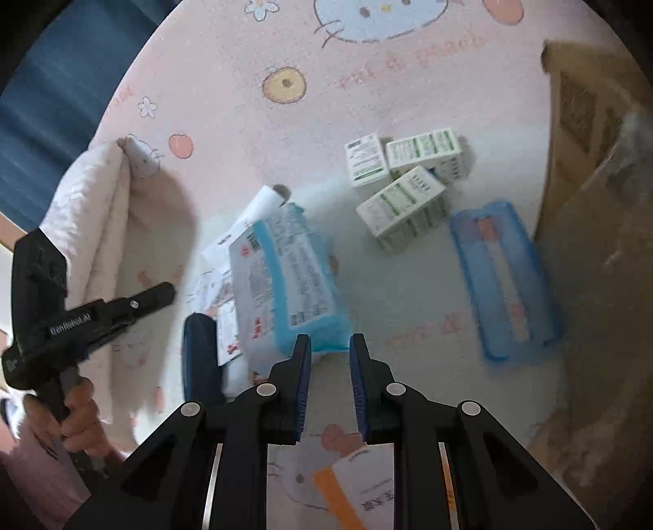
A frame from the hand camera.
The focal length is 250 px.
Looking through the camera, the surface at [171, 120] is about 307 millimetres away.
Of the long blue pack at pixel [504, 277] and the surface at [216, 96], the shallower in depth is the long blue pack at pixel [504, 277].
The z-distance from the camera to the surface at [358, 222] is 289 millimetres.
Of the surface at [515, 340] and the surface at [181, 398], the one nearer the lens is the surface at [515, 340].
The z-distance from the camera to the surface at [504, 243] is 192 millimetres.
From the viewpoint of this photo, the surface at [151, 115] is 293 millimetres away.
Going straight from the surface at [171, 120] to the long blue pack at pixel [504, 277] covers 515 millimetres.
